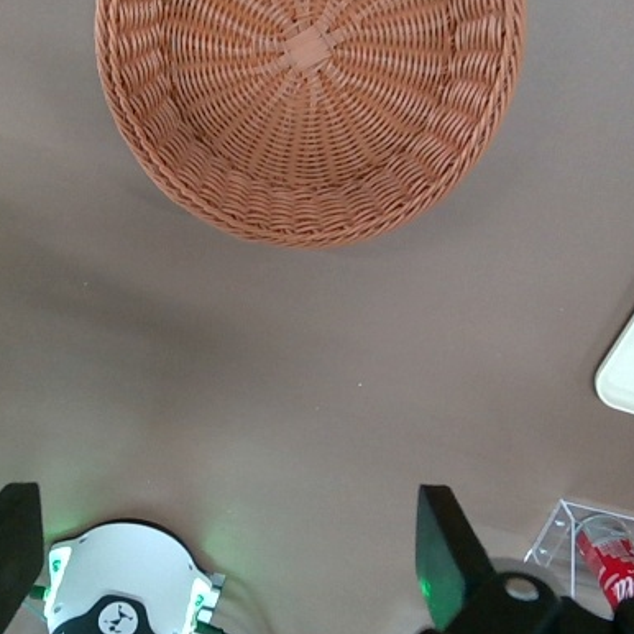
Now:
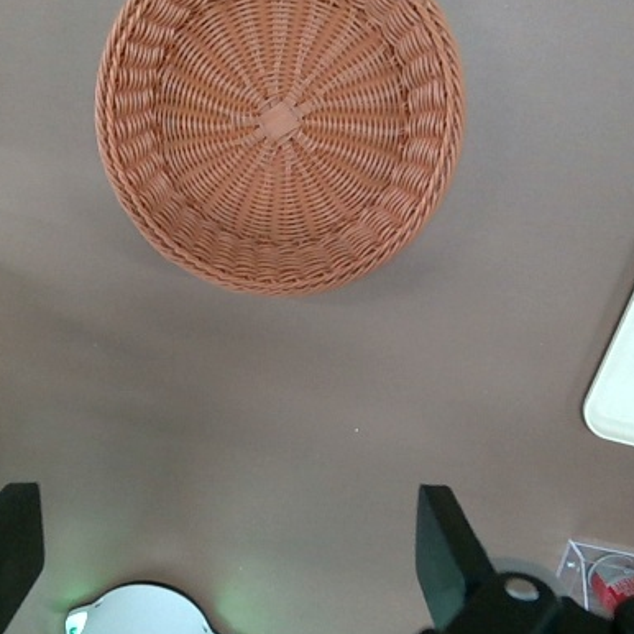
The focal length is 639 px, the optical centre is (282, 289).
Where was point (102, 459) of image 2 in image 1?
[90, 400]
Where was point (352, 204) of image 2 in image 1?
[380, 149]
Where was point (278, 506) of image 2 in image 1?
[272, 455]
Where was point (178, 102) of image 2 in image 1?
[191, 17]
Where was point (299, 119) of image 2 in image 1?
[330, 47]
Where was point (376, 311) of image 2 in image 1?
[394, 265]
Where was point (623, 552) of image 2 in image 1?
[611, 513]
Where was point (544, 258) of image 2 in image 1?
[579, 221]
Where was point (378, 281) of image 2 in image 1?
[399, 234]
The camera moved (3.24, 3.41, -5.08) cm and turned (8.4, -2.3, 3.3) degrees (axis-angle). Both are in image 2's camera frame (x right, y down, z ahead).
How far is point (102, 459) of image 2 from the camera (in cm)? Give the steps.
Match in image 1: (90, 400)
Lens distortion: small
Corrected for the turn = (90, 400) rotated by (-8.4, 2.3, -3.3) degrees = (120, 509)
Shift in y = 509 - 459 = 50 px
Pixels from centre = 509 - 289 = 220 px
Depth = (focal length * move down - pixels from centre * move ahead) / shift = (639 * 3.41 - 220 * (-5.08)) / 50 = (2178.99 - (-1117.6)) / 50 = 3296.59 / 50 = 65.9 cm
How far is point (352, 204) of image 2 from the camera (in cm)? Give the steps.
Match in image 1: (380, 149)
Lens distortion: small
Corrected for the turn = (380, 149) rotated by (-8.4, 2.3, -3.3) degrees = (399, 238)
Shift in x = 399 - 352 = 47 px
Pixels from centre = 399 - 282 = 117 px
Depth = (focal length * move right - pixels from centre * move ahead) / shift = (639 * 3.24 - 117 * (-5.08)) / 47 = (2070.36 - (-594.36)) / 47 = 2664.72 / 47 = 56.7 cm
